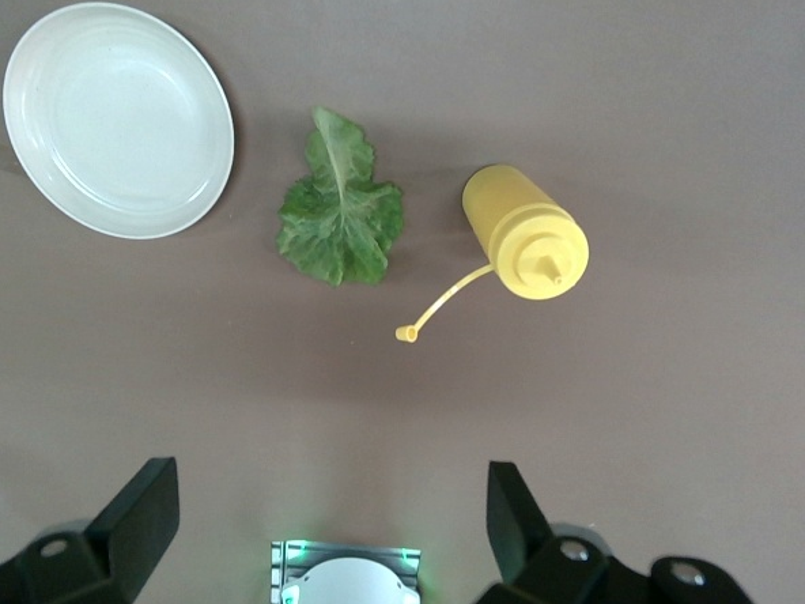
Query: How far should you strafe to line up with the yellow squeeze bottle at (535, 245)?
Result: right 117 mm
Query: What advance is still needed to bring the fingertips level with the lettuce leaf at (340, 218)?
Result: approx. 341 mm
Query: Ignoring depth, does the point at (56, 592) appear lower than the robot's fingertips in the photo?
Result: yes
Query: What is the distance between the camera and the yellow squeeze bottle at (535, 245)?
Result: approx. 340 mm
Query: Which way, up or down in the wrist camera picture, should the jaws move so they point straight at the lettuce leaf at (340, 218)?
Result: up
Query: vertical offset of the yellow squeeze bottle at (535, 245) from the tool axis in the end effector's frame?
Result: up 63 mm
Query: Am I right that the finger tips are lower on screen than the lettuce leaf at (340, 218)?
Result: yes
